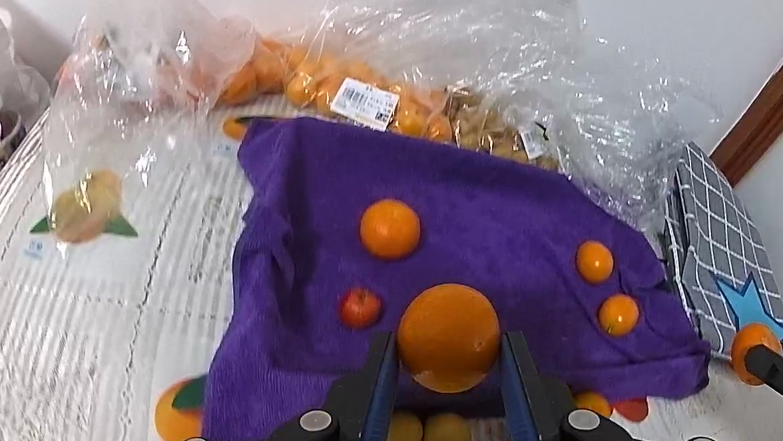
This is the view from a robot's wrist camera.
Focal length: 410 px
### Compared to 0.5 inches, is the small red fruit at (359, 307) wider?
yes

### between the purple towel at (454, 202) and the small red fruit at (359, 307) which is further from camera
the purple towel

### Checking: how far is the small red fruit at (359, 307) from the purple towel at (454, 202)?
5.9 inches

